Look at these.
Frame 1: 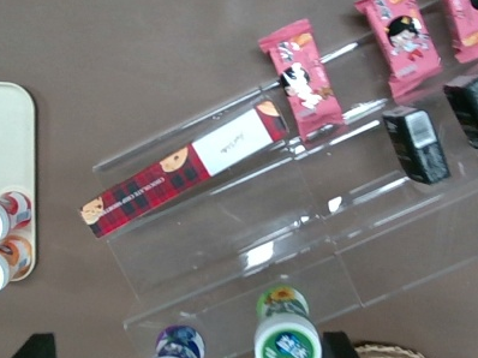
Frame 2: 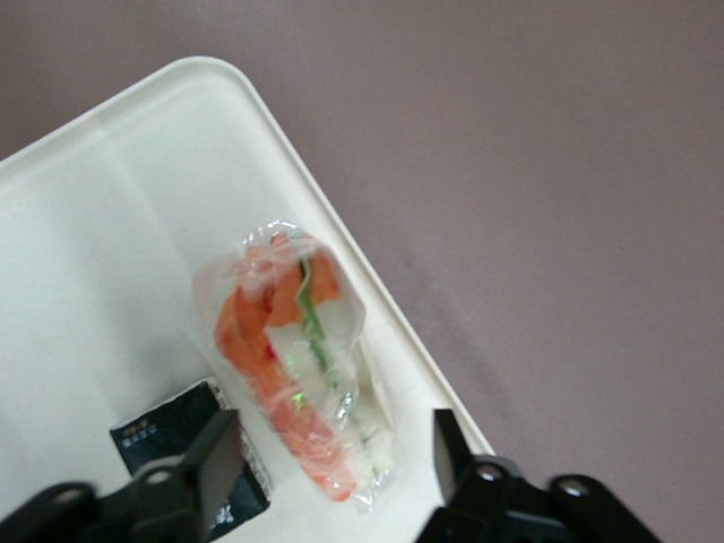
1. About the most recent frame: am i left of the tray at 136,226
nope
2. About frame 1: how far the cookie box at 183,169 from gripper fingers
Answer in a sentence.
Measured from the fingertips, the cookie box at 183,169 is 0.336 metres away.
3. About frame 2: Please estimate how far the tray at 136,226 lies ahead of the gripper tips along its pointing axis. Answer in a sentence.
The along-axis distance from the fingertips to the tray at 136,226 works out to 0.105 metres.
